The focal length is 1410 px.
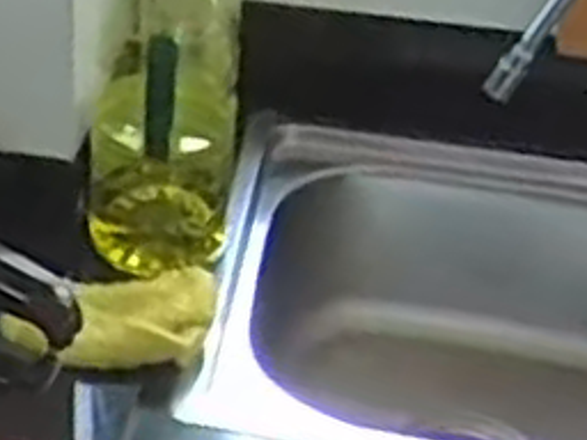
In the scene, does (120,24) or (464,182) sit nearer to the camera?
(120,24)

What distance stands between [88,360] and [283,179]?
36.9 cm

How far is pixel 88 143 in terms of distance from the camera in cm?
106.9

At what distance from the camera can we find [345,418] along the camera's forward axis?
108.6 cm

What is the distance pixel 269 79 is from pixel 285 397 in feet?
1.022

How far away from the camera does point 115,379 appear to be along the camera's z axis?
3.319 ft

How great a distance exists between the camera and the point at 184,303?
3.399 ft

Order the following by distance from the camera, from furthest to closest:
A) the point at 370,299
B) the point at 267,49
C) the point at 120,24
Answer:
the point at 370,299
the point at 267,49
the point at 120,24

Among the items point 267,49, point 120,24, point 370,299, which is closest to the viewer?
point 120,24

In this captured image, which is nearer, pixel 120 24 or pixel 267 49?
pixel 120 24

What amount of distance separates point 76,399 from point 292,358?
457 mm

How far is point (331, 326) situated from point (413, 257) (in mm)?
107

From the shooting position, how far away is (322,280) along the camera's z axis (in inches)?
54.73

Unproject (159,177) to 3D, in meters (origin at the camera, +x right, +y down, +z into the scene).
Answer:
(-0.106, -0.034, 1.120)

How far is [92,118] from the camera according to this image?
1.088 m

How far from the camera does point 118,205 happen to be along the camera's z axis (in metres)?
1.137

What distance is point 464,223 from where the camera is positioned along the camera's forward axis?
1376 mm

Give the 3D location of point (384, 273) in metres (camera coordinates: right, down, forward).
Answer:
(0.086, 0.052, 1.398)

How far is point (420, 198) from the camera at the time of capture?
135.9 cm

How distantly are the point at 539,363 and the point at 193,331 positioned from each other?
526 millimetres

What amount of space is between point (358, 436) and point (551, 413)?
46.8 cm

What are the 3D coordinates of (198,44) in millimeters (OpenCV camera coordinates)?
(-73, -135, 1090)
